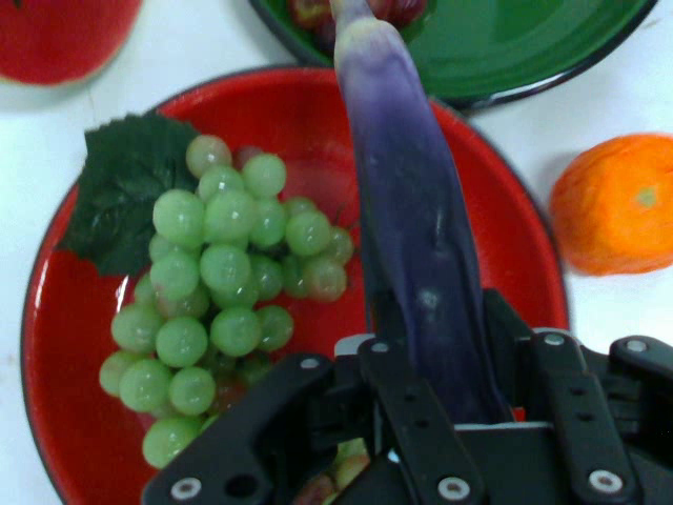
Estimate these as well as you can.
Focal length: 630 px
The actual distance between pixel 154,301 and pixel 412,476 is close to 0.172 metres.
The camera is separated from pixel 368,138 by 0.190 metres.
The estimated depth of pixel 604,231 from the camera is 0.260 metres.
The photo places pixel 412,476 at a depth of 0.096 metres.
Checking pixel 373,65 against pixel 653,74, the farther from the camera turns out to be pixel 653,74.
